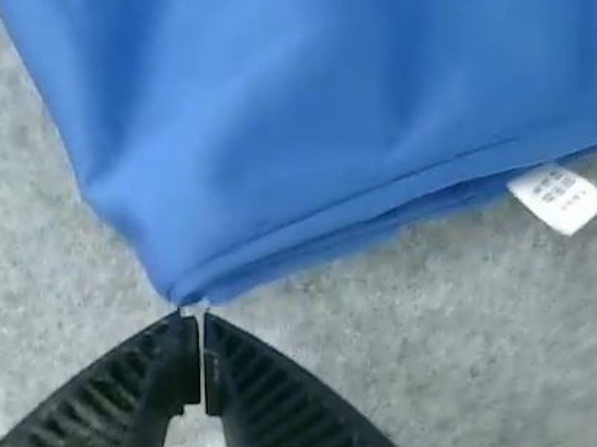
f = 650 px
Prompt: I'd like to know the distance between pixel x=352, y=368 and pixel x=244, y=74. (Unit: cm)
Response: roughly 9 centimeters

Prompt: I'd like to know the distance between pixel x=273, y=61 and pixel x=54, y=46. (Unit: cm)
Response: roughly 5 centimeters

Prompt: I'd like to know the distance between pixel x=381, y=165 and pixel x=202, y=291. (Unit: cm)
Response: roughly 5 centimeters

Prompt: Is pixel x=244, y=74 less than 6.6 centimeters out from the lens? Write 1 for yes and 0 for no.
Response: 0

